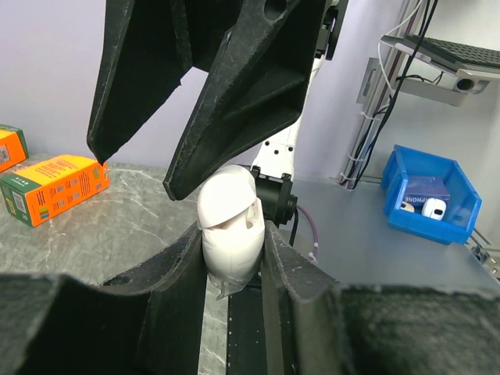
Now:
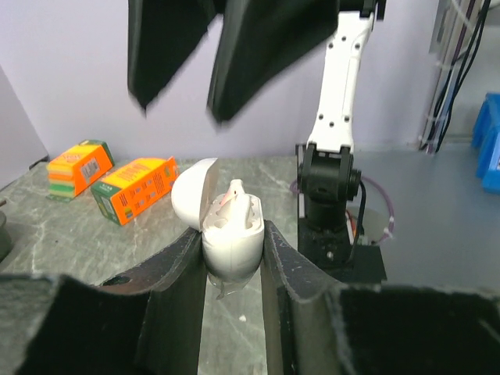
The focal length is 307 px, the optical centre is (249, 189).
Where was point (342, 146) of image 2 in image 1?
[284, 173]
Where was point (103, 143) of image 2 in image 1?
[18, 130]
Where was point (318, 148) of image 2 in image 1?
[260, 172]
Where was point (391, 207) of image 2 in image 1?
[315, 233]
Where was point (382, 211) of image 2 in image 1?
[308, 236]
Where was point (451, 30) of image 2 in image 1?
[375, 88]
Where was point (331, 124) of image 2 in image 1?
[276, 151]
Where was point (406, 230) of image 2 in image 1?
[328, 255]
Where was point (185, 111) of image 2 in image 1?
hidden
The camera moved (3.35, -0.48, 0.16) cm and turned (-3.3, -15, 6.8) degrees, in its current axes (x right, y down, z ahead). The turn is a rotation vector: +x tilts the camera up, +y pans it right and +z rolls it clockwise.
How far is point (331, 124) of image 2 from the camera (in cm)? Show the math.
Same point in image 1: (276, 151)
Lens distortion: small
Without the rotation = (276, 151) rotated by (3.3, 15, -6.8) degrees = (355, 122)
Disparity in x = 355 - 331 = 24 px
Pixels from centre = 355 - 249 = 106 px
Depth = (focal length * move right - pixels from centre * move ahead) / disparity = (307 * 3.35 - 106 * 0.16) / 24 = (1028.45 - 16.96) / 24 = 1011.49 / 24 = 42.1 cm
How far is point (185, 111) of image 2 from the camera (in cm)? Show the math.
Same point in image 1: hidden, so can't triangulate
Depth ~ 75.2 cm
